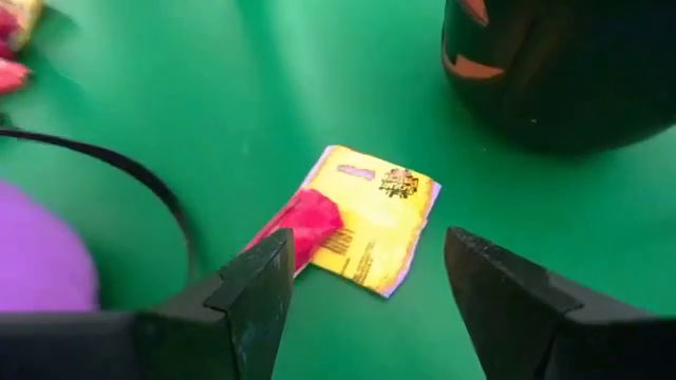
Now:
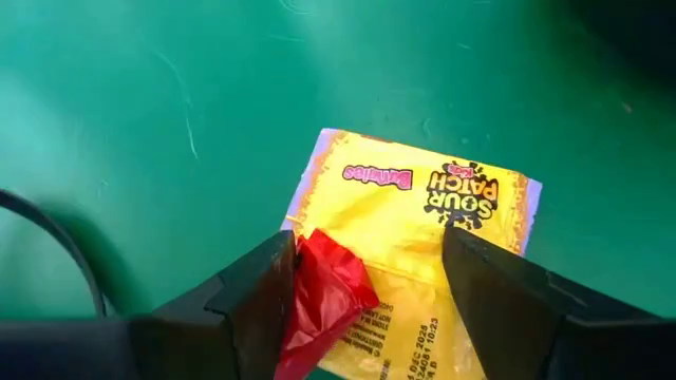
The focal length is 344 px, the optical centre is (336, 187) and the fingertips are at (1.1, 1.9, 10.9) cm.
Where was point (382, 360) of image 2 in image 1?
[346, 258]
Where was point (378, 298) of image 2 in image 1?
[345, 226]
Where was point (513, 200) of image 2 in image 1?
[425, 189]
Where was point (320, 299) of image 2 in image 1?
[311, 224]
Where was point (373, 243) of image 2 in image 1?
[348, 202]
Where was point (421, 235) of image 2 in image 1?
[375, 201]
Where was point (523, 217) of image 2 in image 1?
[429, 198]
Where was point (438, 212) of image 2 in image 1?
[386, 190]
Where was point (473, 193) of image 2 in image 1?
[404, 182]
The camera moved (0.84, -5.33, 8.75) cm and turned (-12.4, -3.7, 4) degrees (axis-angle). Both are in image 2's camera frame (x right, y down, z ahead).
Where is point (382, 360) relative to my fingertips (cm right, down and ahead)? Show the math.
In image 1: (346, 258)
Lens distortion: small
Corrected for the turn = (346, 258) rotated by (12.4, 3.7, -4) degrees = (370, 181)
Parallax in y = 181 - 360 = -179 px
Pixels from centre = 181 - 187 = -6 px
Depth = (focal length * move down - pixels from centre * move ahead) / parallax = (344 * (-5.33) - (-6) * 8.75) / (-179) = (-1833.52 - (-52.5)) / (-179) = -1781.02 / (-179) = 9.9 cm
Right of the camera = (x - centre x) * depth / focal length = (382 - 336) * 9.9 / 344 = 1.3 cm
Down from the camera = (y - centre y) * depth / focal length = (360 - 187) * 9.9 / 344 = 5.0 cm
From the fingertips = (right, down, depth) - fingertips = (1.3, 5.0, 9.9) - (1.1, 1.9, 10.9) = (0.2, 3.1, -1.0) cm
Would closing now pinch that exact spot? no
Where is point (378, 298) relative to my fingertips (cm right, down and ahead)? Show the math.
In image 1: (345, 226)
Lens distortion: small
Corrected for the turn = (345, 226) rotated by (12.4, 3.7, -4) degrees = (367, 150)
Parallax in y = 150 - 298 = -148 px
Pixels from centre = 150 - 187 = -37 px
Depth = (focal length * move down - pixels from centre * move ahead) / parallax = (344 * (-5.33) - (-37) * 8.75) / (-148) = (-1833.52 - (-323.75)) / (-148) = -1509.77 / (-148) = 10.2 cm
Right of the camera = (x - centre x) * depth / focal length = (378 - 336) * 10.2 / 344 = 1.2 cm
Down from the camera = (y - centre y) * depth / focal length = (298 - 187) * 10.2 / 344 = 3.3 cm
From the fingertips = (right, down, depth) - fingertips = (1.2, 3.3, 10.2) - (1.1, 1.9, 10.9) = (0.1, 1.4, -0.7) cm
Would closing now pinch that exact spot? maybe
